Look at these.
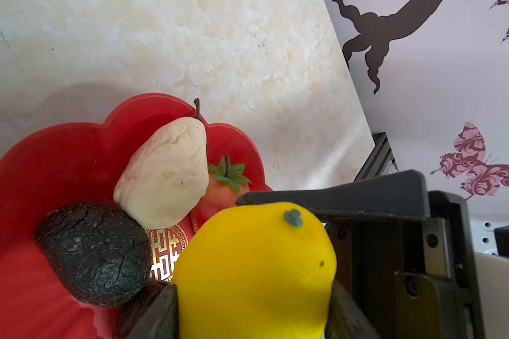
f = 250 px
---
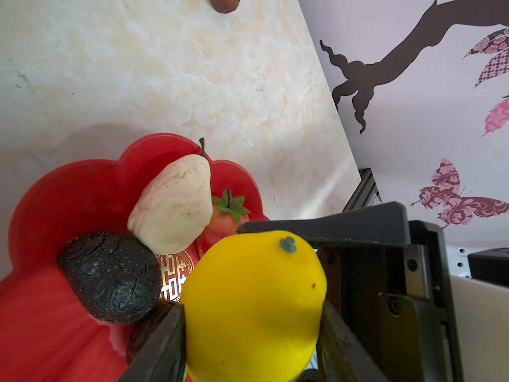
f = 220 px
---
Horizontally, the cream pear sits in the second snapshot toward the left.
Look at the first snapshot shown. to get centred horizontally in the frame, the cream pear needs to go right.
